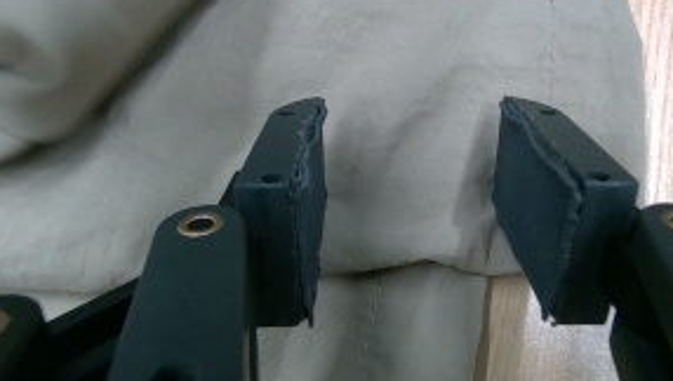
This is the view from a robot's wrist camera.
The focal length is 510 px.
Now find how far the spot at pixel <311, 52> is from the spot at pixel <116, 323>.
[A] 76 mm
[B] 47 mm
Answer: A
Now find how far the spot at pixel <323, 31> is from the spot at pixel <116, 236>.
[A] 33 mm
[B] 66 mm
[C] 17 mm
[D] 8 mm
Answer: B
Now find how far the spot at pixel <60, 208> is from the spot at pixel <356, 257>.
[A] 37 mm
[B] 64 mm
Answer: B
From the camera's point of view, which is nearer: the spot at pixel <116, 323> or the spot at pixel <669, 83>?
[A] the spot at pixel <116, 323>
[B] the spot at pixel <669, 83>
Answer: A
If I'm looking through this camera, how far away is the spot at pixel <60, 208>?
[A] 222 mm
[B] 112 mm
[C] 57 mm
[D] 29 mm
Answer: B
If I'm looking through this camera, how far away is the spot at pixel <356, 257>?
[A] 36 mm
[B] 170 mm
[C] 60 mm
[D] 101 mm
Answer: D
What distance is the spot at pixel <116, 236> from the camera at?
[A] 108 mm
[B] 65 mm
Answer: A
Estimate the camera's range to the spot at pixel <311, 52>.
[A] 394 mm
[B] 122 mm
[C] 219 mm
Answer: B
